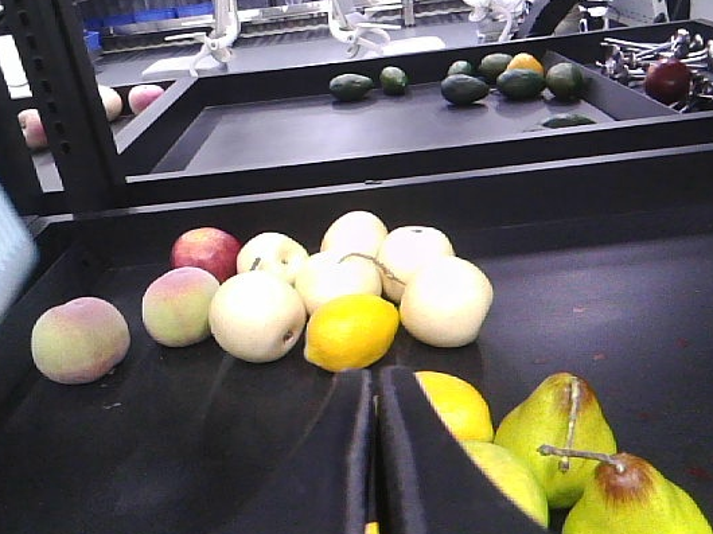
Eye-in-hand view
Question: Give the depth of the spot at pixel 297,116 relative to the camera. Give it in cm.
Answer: ~141.9 centimetres

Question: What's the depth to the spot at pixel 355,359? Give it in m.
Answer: ~0.573 metres

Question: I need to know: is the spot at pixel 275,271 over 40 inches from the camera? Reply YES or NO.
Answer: NO

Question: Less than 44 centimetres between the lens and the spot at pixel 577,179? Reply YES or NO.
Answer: NO

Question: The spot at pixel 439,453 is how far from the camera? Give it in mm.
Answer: ~88 millimetres

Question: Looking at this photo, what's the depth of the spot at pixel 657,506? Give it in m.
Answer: ~0.335 metres

